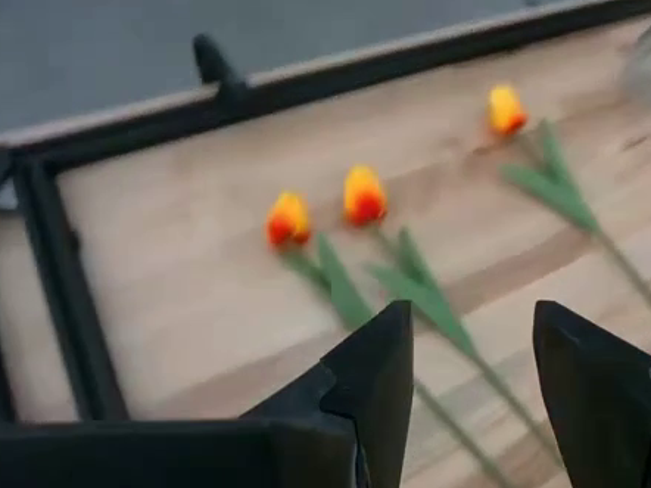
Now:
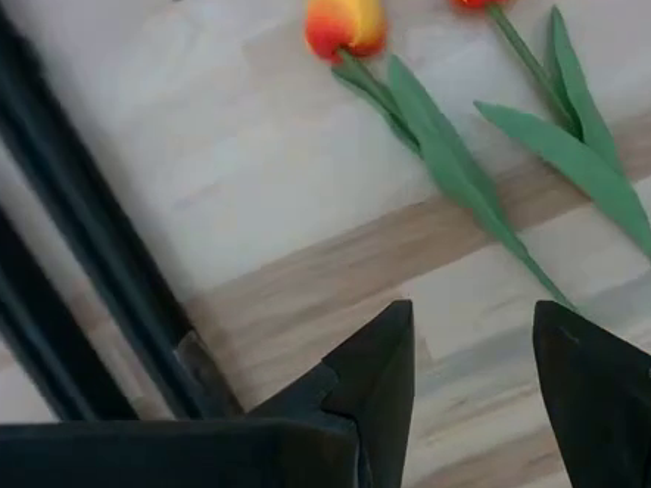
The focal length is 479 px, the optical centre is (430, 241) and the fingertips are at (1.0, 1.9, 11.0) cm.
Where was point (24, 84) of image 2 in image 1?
[70, 256]
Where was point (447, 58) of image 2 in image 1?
[345, 249]
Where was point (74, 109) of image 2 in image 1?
[94, 274]
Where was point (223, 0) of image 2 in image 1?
[214, 217]
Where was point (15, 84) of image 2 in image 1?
[66, 253]
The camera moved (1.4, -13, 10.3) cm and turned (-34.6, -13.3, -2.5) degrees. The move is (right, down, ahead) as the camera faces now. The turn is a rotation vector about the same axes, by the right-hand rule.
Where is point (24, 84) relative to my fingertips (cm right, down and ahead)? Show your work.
In image 1: (70, 256)
Lens distortion: small
Corrected for the turn = (70, 256) rotated by (34.6, 13.3, 2.5) degrees = (182, -62)
Disparity in x = 182 - 24 = 158 px
Pixels from centre = 182 - 430 = -248 px
Depth = (focal length * move right - pixels from centre * move ahead) / disparity = (479 * 1.4 - (-248) * 10.3) / 158 = (670.6 - (-2554.4)) / 158 = 3225 / 158 = 20.4 cm
Right of the camera ~ -17.6 cm
Down from the camera ~ -6.8 cm
From the fingertips = (right, down, depth) - fingertips = (-17.6, -6.8, 20.4) - (1.0, 1.9, 11.0) = (-18.6, -8.7, 9.4) cm
Between the fingers? no
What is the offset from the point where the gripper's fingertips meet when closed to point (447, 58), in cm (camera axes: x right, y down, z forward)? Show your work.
In image 1: (345, 249)
Lens distortion: small
Corrected for the turn = (345, 249) rotated by (34.6, 13.3, 2.5) degrees = (462, -79)
Disparity in y = -79 - 58 = -137 px
Pixels from centre = -79 - 241 = -320 px
Depth = (focal length * move down - pixels from centre * move ahead) / disparity = (479 * (-13) - (-320) * 10.3) / (-137) = (-6227 - (-3296)) / (-137) = -2931 / (-137) = 21.4 cm
Right of the camera = (x - centre x) * depth / focal length = (447 - 430) * 21.4 / 479 = 0.8 cm
Down from the camera = (y - centre y) * depth / focal length = (58 - 241) * 21.4 / 479 = -8.2 cm
From the fingertips = (right, down, depth) - fingertips = (0.8, -8.2, 21.4) - (1.0, 1.9, 11.0) = (-0.2, -10.1, 10.4) cm
Between the fingers? no
